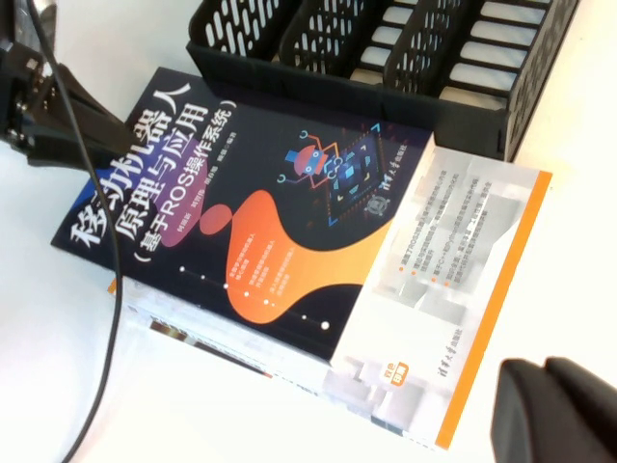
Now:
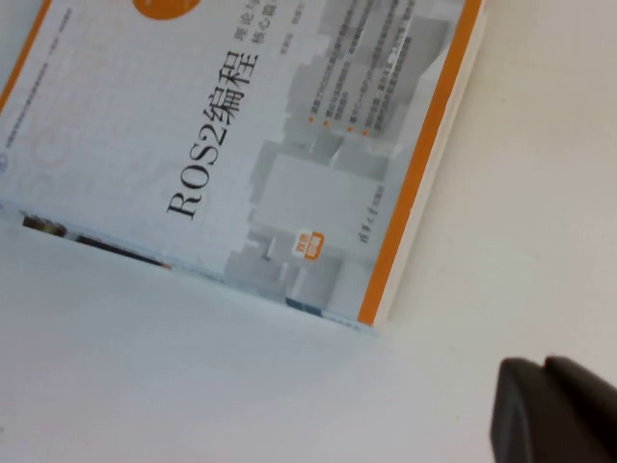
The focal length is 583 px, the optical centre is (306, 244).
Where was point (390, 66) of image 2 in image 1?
[469, 232]
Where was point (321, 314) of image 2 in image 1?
[402, 434]
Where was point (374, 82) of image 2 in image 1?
[455, 244]
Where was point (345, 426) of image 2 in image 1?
out of view
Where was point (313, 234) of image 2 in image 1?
[399, 364]
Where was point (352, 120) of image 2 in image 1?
[435, 272]
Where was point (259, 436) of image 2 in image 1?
out of view
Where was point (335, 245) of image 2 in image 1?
[418, 376]
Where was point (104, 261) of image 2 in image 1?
[214, 366]
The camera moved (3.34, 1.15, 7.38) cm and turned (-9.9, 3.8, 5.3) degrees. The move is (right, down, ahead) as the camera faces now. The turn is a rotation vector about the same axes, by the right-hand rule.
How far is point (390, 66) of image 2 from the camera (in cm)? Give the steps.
Same point in image 1: (469, 232)
Lens distortion: small
With the camera's turn undone = (469, 232) rotated by (9.9, -3.8, -5.3) degrees = (424, 118)
Disparity in y = 118 - 66 = 52 px
Pixels from centre = 118 - 244 = -126 px
Depth = (focal length × move down - pixels from centre × move ahead) / disparity = (583 × 1.15 - (-126) × 7.38) / 52 = (670.45 - (-929.88)) / 52 = 1600.33 / 52 = 30.8 cm
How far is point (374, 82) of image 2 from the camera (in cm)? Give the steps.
Same point in image 1: (455, 244)
Lens distortion: small
With the camera's turn undone = (455, 244) rotated by (9.9, -3.8, -5.3) degrees = (411, 131)
Disparity in y = 131 - 82 = 49 px
Pixels from centre = 131 - 244 = -113 px
Depth = (focal length × move down - pixels from centre × move ahead) / disparity = (583 × 1.15 - (-113) × 7.38) / 49 = (670.45 - (-833.94)) / 49 = 1504.39 / 49 = 30.7 cm
